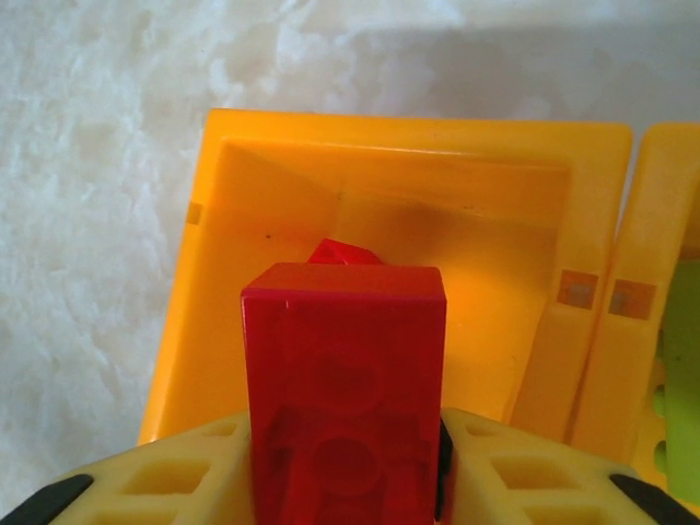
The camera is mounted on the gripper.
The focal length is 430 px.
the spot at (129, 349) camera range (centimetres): 26.9
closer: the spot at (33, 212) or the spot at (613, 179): spot at (613, 179)
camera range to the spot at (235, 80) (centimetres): 24.4
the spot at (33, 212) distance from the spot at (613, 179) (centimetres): 39.6
